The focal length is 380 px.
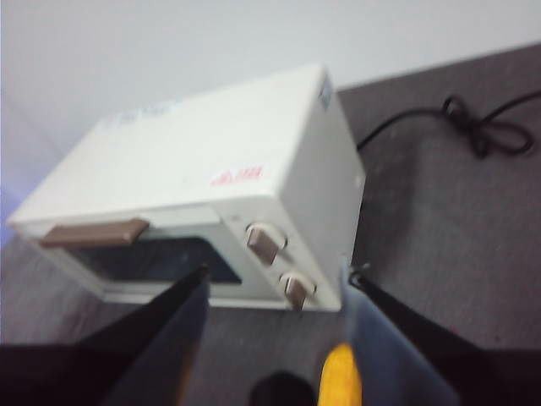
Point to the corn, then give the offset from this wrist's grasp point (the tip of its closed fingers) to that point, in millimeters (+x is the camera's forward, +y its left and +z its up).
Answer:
[341,377], offset (206, -57, -130)

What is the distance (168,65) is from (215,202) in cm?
66.3

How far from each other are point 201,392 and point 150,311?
37.7 cm

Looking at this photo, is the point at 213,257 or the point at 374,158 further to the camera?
the point at 374,158

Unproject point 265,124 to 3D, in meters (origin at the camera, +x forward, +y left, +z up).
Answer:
(0.357, 0.011, 0.072)

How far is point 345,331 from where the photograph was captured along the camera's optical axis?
1.332ft

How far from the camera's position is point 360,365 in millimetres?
114

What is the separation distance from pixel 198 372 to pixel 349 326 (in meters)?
0.372

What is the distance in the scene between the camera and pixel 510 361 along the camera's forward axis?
57 mm

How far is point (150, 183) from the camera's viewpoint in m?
0.365

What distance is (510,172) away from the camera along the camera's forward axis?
468 mm

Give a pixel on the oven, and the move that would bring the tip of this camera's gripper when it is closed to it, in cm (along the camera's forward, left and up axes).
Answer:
[211,185], offset (18.6, 5.5, 3.9)

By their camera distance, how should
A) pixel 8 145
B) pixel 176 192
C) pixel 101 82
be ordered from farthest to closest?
pixel 8 145 > pixel 101 82 > pixel 176 192

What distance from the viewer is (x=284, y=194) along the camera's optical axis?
292mm

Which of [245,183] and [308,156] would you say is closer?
[245,183]

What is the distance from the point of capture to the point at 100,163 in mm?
451

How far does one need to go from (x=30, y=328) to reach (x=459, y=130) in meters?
0.732

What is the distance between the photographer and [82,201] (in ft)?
1.309

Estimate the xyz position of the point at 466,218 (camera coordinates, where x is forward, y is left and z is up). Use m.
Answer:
(0.445, -0.219, -0.020)
